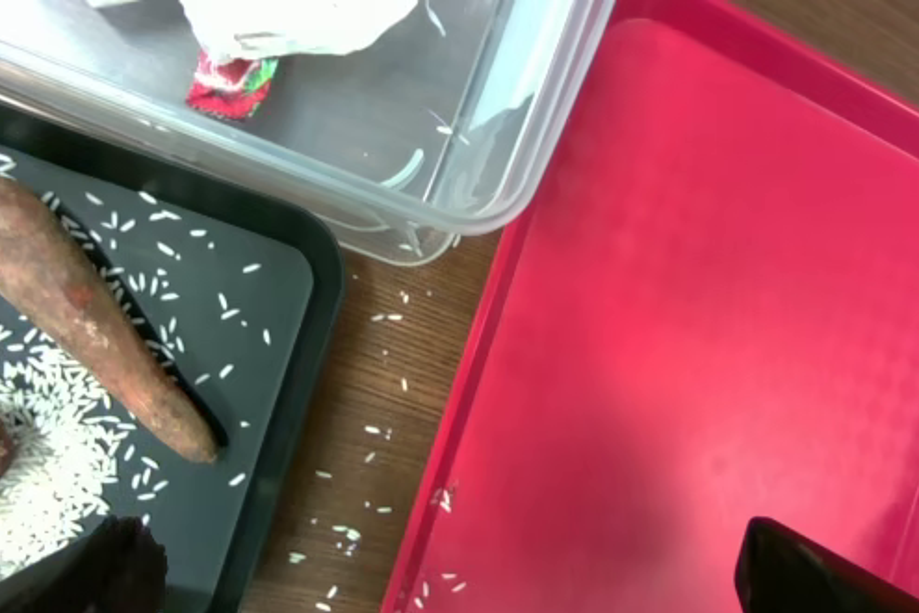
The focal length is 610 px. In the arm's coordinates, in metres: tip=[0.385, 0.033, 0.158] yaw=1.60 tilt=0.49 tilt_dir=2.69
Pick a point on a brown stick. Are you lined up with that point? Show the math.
Brown stick: pixel (80, 316)
Spot straight below the gripper: (355, 402)
Offset right in the image ≈ -0.097 m
Offset up in the image ≈ 0.037 m
Image right, in the arm's axes = (cos(yaw), sin(yaw)) = (cos(1.60), sin(1.60)) = (-0.029, 1.000)
Image up, in the arm's axes = (-sin(yaw), cos(yaw)) = (-1.000, -0.029)
Move = offset right × image right + offset up × image up = -0.097 × (-0.029, 1.000) + 0.037 × (-1.000, -0.029) = (-0.034, -0.098) m
New position = tip + move = (0.385, 0.033) + (-0.034, -0.098) = (0.351, -0.065) m
Length of the move = √((-0.034)² + (-0.098)²) = 0.104 m
Lined up (within 0.02 m)? 0.104 ≥ 0.02, so no
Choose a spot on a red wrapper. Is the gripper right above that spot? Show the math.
Red wrapper: pixel (231, 77)
Spot straight below the gripper: (355, 402)
Offset right in the image ≈ -0.048 m
Offset up in the image ≈ 0.126 m
Image right, in the arm's axes = (cos(yaw), sin(yaw)) = (cos(1.60), sin(1.60)) = (-0.029, 1.000)
Image up, in the arm's axes = (-sin(yaw), cos(yaw)) = (-1.000, -0.029)
Move = offset right × image right + offset up × image up = -0.048 × (-0.029, 1.000) + 0.126 × (-1.000, -0.029) = (-0.125, -0.052) m
New position = tip + move = (0.385, 0.033) + (-0.125, -0.052) = (0.260, -0.019) m
Length of the move = √((-0.125)² + (-0.052)²) = 0.135 m
Lined up (within 0.02 m)? 0.135 ≥ 0.02, so no
